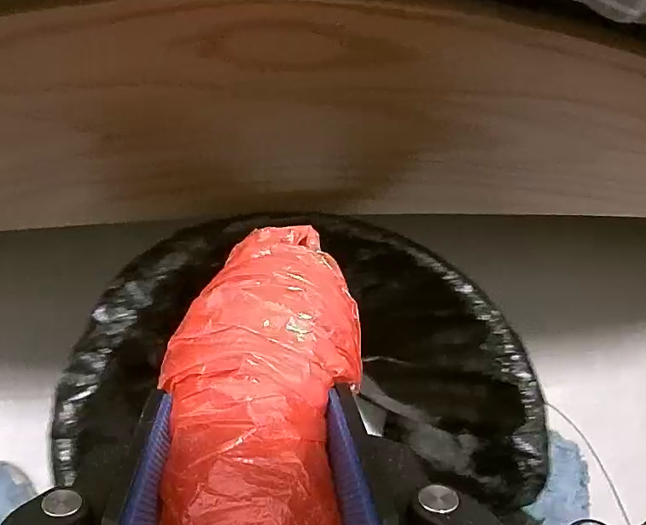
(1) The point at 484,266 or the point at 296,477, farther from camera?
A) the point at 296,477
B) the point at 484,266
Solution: B
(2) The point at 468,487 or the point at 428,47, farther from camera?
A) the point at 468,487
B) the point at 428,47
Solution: A
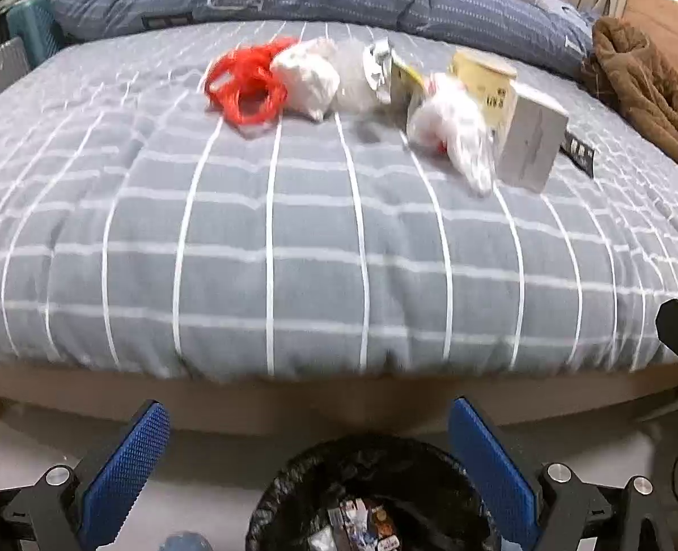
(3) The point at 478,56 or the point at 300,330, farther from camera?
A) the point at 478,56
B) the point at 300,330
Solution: A
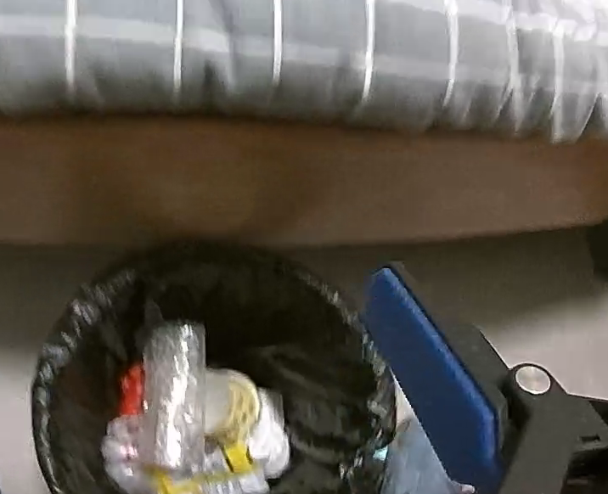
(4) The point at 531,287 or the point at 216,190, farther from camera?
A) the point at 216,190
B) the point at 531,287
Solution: B
